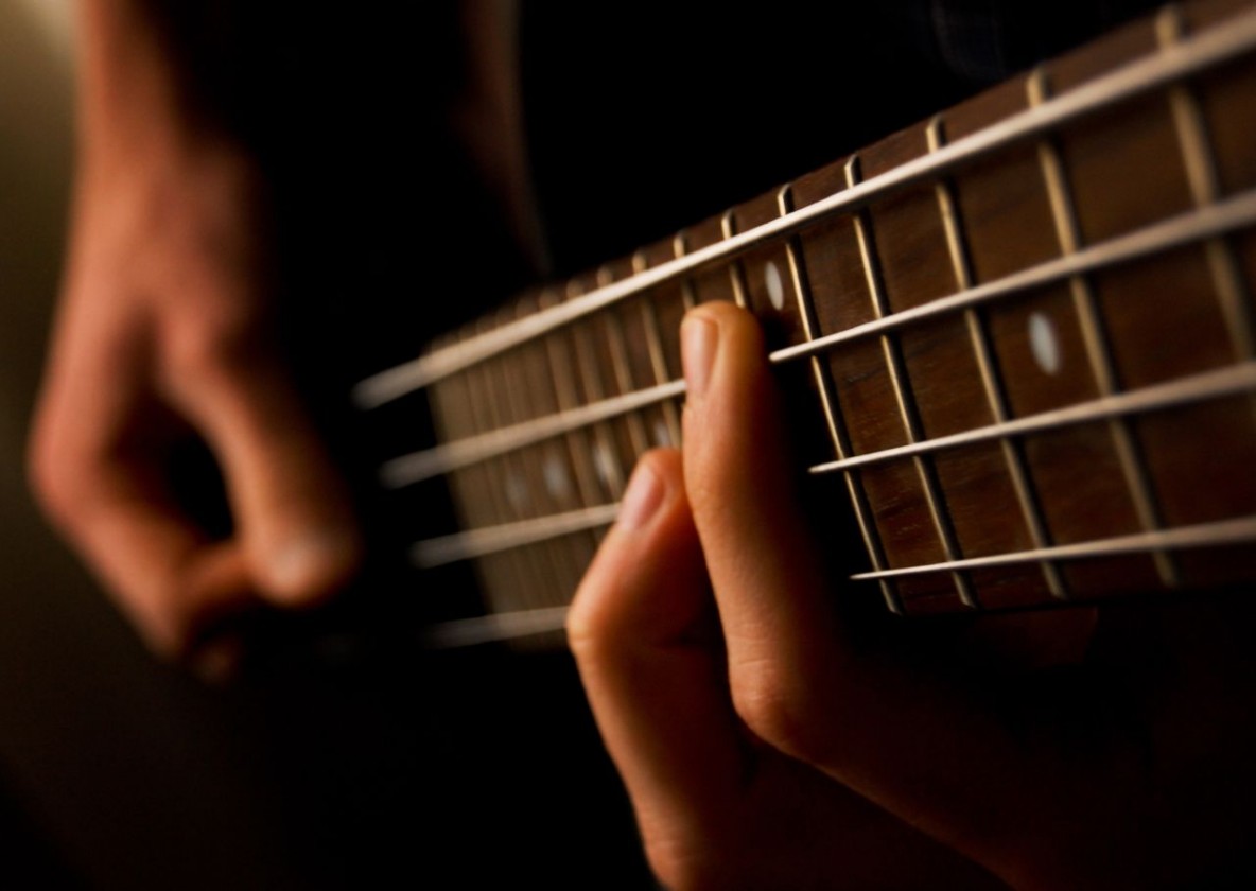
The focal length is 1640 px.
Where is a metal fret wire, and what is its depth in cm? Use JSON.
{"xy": [1097, 334], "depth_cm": 16.2}
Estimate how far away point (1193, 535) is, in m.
0.161
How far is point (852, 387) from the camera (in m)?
0.182
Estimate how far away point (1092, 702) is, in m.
0.202
